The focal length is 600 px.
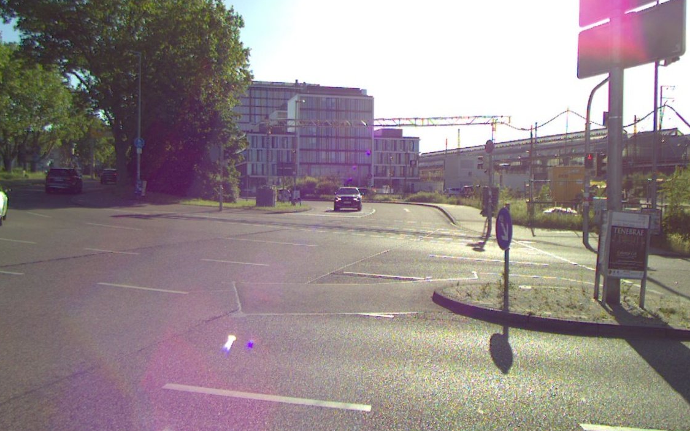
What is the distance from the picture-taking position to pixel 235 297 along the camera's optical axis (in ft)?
25.6

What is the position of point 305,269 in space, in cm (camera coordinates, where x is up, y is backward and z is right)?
(-91, -1061, -70)

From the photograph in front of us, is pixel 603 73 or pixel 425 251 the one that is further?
pixel 425 251

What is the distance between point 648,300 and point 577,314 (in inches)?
86.3

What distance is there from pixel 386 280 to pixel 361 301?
7.03 ft

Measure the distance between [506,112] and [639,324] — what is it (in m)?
31.1

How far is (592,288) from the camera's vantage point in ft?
29.2

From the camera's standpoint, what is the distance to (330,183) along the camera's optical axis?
3056 inches

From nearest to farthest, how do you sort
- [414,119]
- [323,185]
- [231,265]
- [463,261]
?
[231,265] < [463,261] < [414,119] < [323,185]

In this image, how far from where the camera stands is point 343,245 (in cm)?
1535

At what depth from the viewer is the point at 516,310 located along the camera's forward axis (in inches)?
293

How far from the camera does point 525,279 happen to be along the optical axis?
1071cm

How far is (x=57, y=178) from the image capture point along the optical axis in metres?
40.4

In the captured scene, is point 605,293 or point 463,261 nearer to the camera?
point 605,293

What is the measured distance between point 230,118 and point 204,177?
5027 millimetres

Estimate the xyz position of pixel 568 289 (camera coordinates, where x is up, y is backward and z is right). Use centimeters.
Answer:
(-107, -924, 337)

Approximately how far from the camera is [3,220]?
18611 millimetres

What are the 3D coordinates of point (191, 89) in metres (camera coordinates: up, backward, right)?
(8.17, -40.16, -10.37)

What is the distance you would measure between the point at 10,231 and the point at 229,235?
18.0 feet

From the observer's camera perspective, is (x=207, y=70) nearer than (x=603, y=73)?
No

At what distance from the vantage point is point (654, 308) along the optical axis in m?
8.19

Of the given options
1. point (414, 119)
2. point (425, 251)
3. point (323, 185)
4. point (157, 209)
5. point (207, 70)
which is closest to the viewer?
point (425, 251)

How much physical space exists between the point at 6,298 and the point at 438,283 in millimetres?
5847
